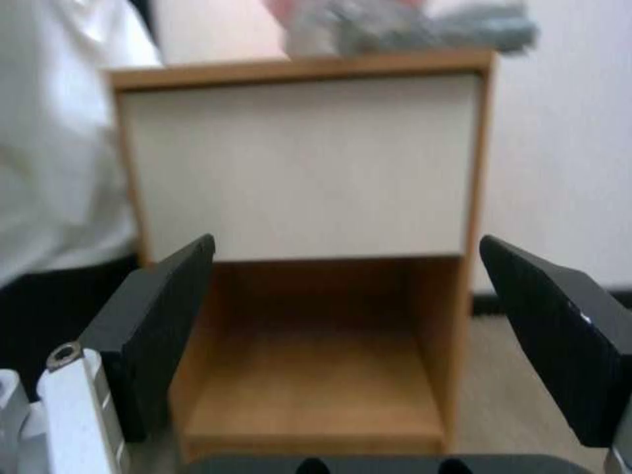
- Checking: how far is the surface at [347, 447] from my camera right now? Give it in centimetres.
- 46.6 cm.
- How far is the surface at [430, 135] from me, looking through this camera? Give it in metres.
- 0.328 m.
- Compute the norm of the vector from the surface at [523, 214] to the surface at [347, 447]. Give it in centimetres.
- 52.9 cm.
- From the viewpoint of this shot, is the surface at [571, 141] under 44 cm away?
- Nope.
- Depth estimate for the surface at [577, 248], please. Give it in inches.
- 27.7 in.
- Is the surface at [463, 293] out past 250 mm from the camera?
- Yep.
